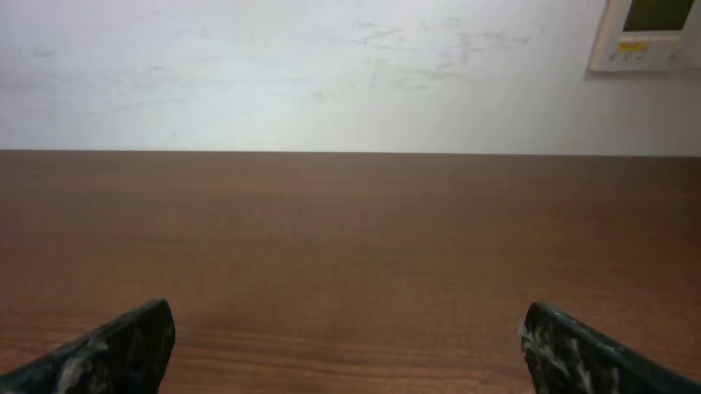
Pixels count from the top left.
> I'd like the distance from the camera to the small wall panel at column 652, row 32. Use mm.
502
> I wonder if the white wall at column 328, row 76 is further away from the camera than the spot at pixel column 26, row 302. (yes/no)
yes
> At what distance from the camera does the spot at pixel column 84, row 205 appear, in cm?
49.0
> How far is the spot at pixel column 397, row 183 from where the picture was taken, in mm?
526
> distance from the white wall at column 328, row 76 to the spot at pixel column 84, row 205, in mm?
400
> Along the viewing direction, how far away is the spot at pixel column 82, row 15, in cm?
54.9
